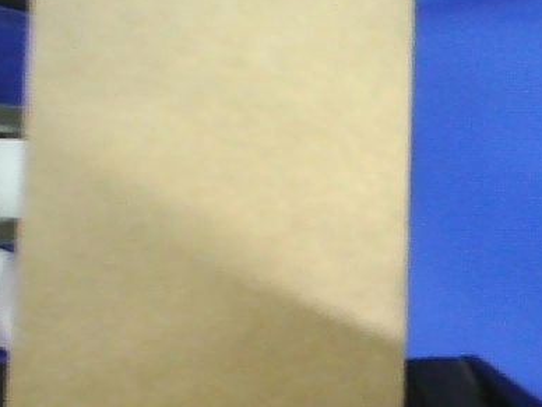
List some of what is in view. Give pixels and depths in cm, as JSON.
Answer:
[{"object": "box", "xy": [207, 225], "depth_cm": 8.9}]

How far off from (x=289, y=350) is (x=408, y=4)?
0.157 ft

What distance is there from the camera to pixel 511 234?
0.221m

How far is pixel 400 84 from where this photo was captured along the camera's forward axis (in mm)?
92

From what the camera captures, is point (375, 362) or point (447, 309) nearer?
point (375, 362)

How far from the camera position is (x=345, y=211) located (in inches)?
3.57

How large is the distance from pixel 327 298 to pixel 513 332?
0.152m

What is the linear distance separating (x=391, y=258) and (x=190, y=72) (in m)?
0.036

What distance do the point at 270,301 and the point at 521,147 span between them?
15.3 cm

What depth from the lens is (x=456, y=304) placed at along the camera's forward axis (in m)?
0.230

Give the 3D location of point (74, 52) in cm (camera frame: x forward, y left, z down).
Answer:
(9.0, 2.6, -2.0)

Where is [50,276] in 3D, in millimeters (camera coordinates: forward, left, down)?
(89, 29, 10)

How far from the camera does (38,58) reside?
0.295ft

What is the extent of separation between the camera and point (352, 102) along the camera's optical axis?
92 millimetres

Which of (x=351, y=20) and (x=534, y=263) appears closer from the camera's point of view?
(x=351, y=20)

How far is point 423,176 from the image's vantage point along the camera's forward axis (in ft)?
0.762

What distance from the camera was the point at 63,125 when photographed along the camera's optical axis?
0.090 meters
